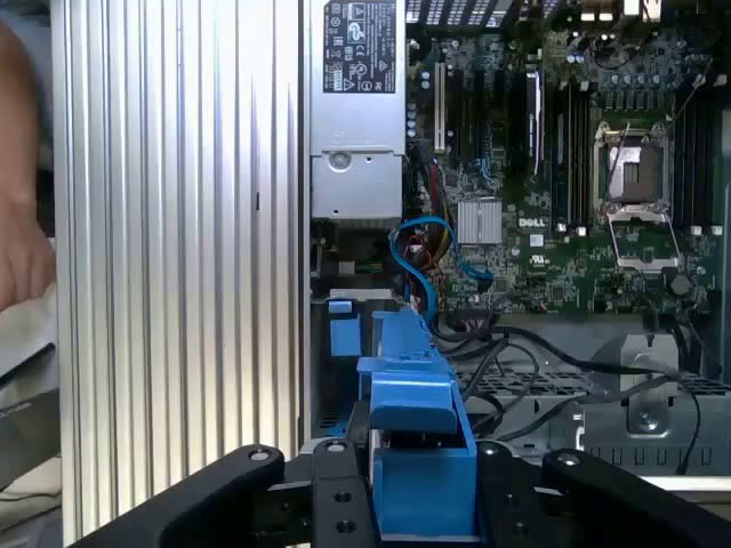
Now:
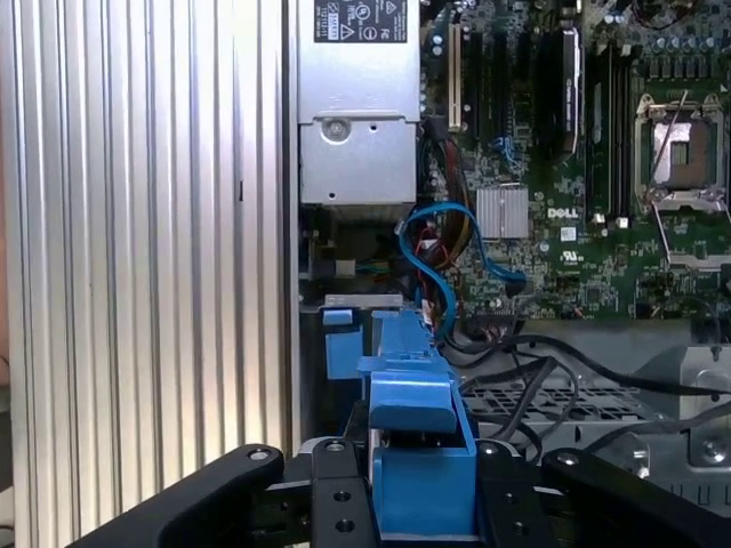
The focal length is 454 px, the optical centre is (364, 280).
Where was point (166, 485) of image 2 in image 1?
[191, 454]
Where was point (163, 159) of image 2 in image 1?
[191, 174]
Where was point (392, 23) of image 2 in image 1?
[384, 78]
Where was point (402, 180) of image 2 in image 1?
[392, 201]
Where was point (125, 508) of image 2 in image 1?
[156, 473]
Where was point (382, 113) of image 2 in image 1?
[375, 148]
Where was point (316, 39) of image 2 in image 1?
[325, 90]
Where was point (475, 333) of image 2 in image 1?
[457, 325]
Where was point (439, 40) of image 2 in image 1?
[427, 75]
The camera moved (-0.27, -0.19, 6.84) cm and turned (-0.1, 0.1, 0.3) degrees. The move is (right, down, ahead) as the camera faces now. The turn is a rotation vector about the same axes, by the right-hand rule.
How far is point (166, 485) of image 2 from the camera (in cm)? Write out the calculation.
In image 1: (191, 454)
Lens distortion: small
With the camera's turn undone = (191, 454) rotated by (0.1, -0.1, -0.3) degrees = (191, 454)
Parallax in y = 454 - 485 = -31 px
Pixels from centre = 454 - 280 = 174 px
Depth = (focal length * move down - pixels from centre * move ahead) / parallax = (454 * (-0.19) - 174 * 6.84) / (-31) = (-86.26 - 1190.16) / (-31) = -1276.42 / (-31) = 41.2 cm
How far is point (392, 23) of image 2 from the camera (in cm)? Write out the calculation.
In image 1: (384, 78)
Lens distortion: small
With the camera's turn undone = (384, 78) rotated by (0.1, -0.1, -0.3) degrees = (382, 77)
Parallax in y = 77 - 23 = 54 px
Pixels from centre = 77 - 280 = -203 px
Depth = (focal length * move down - pixels from centre * move ahead) / parallax = (454 * (-0.19) - (-203) * 6.84) / 54 = (-86.26 - (-1388.52)) / 54 = 1302.26 / 54 = 24.1 cm
